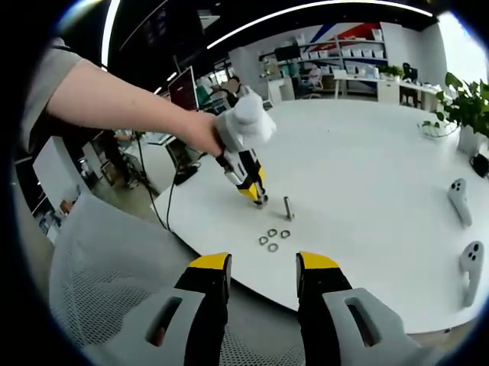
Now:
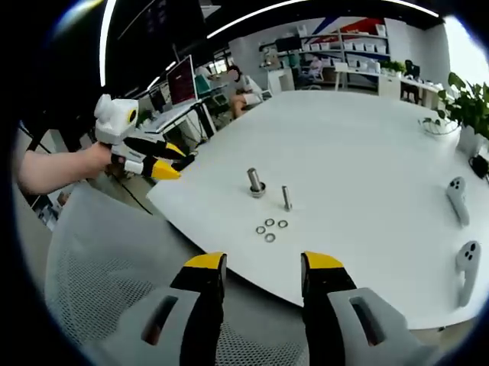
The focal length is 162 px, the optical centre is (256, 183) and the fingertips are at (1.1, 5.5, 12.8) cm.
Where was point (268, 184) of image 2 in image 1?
[270, 196]
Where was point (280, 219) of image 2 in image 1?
[282, 229]
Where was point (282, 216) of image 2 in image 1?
[284, 227]
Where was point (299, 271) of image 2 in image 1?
[295, 272]
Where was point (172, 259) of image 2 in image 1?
[176, 270]
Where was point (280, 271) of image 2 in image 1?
[282, 280]
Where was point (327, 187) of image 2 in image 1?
[328, 196]
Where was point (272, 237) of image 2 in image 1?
[275, 247]
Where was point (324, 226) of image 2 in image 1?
[326, 234]
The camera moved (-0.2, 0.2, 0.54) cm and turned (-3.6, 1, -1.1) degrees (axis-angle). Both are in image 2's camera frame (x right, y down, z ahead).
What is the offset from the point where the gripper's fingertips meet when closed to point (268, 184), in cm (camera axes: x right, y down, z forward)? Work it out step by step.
Match in image 1: (270, 196)
Lens distortion: small
Without the rotation = (270, 196) rotated by (3.6, -1, 1.1) degrees = (267, 186)
Shift in y = 186 - 184 = 2 px, too small to triangulate
Estimated depth ≈ 38.3 cm
Right of the camera ≈ 2.8 cm
Down from the camera ≈ 0.4 cm
Offset = (right, down, depth) - fingertips = (2.8, 0.4, 38.3) - (1.1, 5.5, 12.8) = (1.7, -5.1, 25.5) cm
Would the fingertips close on that exact spot? no
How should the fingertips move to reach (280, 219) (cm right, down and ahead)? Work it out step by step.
Match in image 1: (282, 229)
Lens distortion: small
Without the rotation = (282, 229) rotated by (3.6, -1, 1.1) degrees = (278, 219)
Shift in x = 278 - 280 = -2 px, too small to triangulate
Estimated depth ≈ 30.4 cm
Right of the camera = (x - centre x) * depth / focal length = (280 - 256) * 30.4 / 162 = 4.5 cm
Down from the camera = (y - centre y) * depth / focal length = (219 - 183) * 30.4 / 162 = 6.8 cm
Offset = (right, down, depth) - fingertips = (4.5, 6.8, 30.4) - (1.1, 5.5, 12.8) = (3.4, 1.3, 17.6) cm
Would the fingertips close on that exact spot? no
